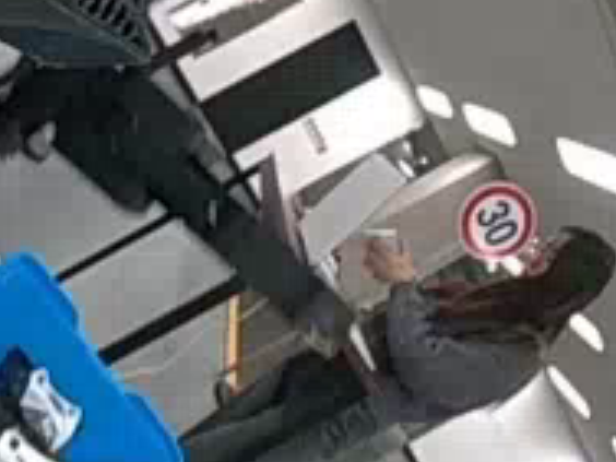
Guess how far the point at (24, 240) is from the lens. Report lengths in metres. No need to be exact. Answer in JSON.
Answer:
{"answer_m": 3.0}
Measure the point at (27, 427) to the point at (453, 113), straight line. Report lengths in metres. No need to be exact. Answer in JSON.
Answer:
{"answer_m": 7.5}
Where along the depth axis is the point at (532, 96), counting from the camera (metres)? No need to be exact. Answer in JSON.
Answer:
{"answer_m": 5.1}
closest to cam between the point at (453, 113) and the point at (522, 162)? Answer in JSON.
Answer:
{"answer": "point at (522, 162)"}
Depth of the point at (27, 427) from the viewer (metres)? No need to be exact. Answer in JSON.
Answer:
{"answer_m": 0.5}
